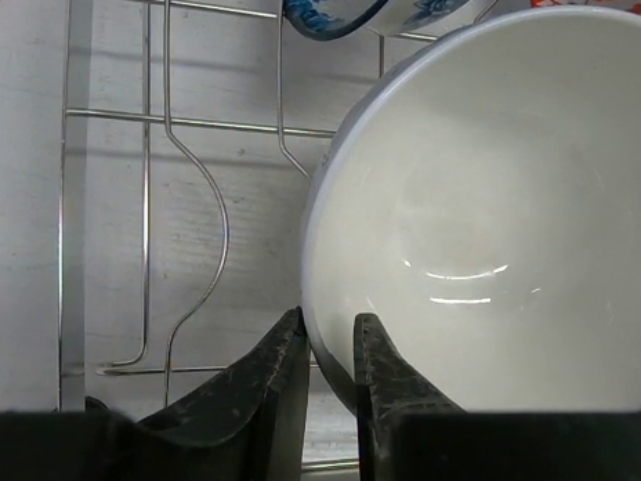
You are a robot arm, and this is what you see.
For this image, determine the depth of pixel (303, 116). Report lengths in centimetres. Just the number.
24.3
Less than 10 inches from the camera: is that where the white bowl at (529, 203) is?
Yes.
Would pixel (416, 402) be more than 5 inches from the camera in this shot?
No.
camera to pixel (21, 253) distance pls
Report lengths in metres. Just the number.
0.215
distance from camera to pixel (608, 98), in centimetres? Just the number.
14.6
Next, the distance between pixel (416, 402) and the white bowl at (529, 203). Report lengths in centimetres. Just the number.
10.5
